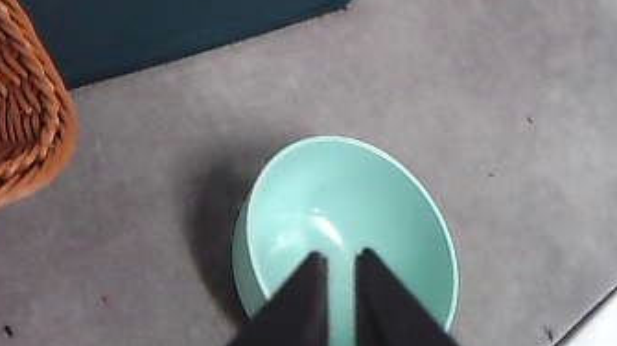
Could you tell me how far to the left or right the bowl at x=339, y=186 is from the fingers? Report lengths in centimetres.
Left by 0.4 cm.
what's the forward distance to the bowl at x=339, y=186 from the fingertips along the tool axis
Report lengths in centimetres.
30.0 cm.
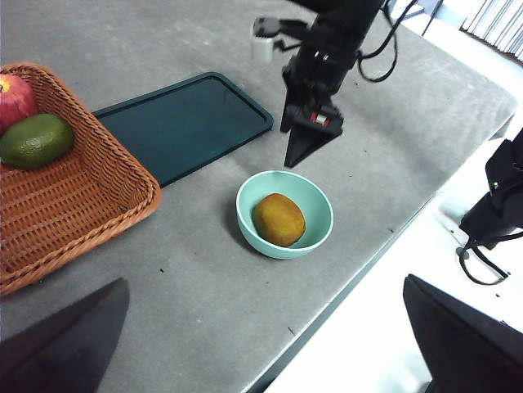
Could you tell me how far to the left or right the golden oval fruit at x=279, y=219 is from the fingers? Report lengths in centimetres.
Right by 1.2 cm.
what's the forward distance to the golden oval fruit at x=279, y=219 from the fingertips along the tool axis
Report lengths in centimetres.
30.6 cm.
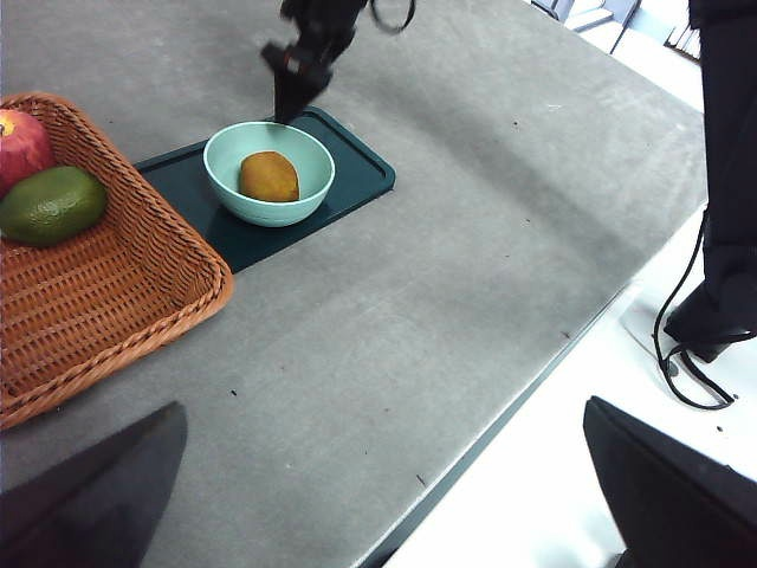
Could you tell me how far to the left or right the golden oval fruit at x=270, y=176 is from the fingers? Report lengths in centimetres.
Left by 11.3 cm.
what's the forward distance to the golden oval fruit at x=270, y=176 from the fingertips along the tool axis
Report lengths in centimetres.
41.1 cm.
